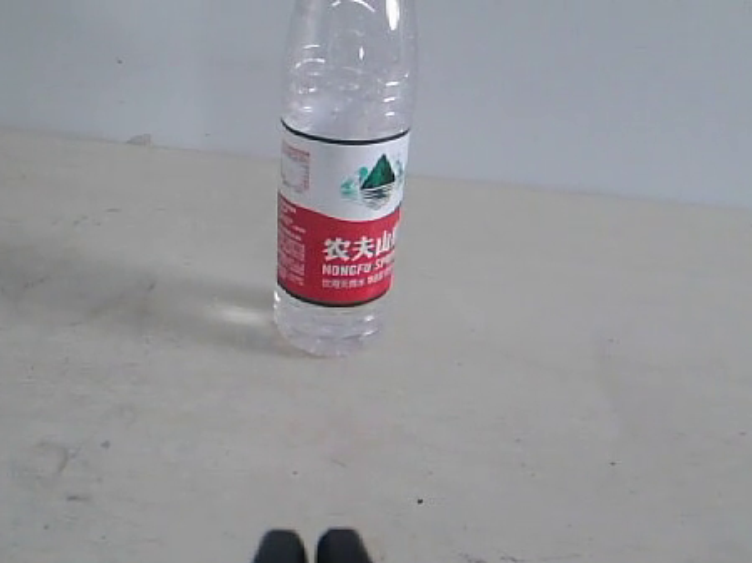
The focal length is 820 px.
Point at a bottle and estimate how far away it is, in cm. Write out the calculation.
Position in the image: (351, 49)
Edges: (281, 173), (404, 179)
Apparent size = sqrt((404 - 281)**2 + (179 - 173)**2) = 123 px
True size ~ 6.1 cm
Distance = focal length * true size / apparent size = 820 * 6.1 / 123 = 40.7 cm
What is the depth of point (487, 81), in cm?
61.5
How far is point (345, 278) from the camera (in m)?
0.421
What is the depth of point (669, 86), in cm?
60.1
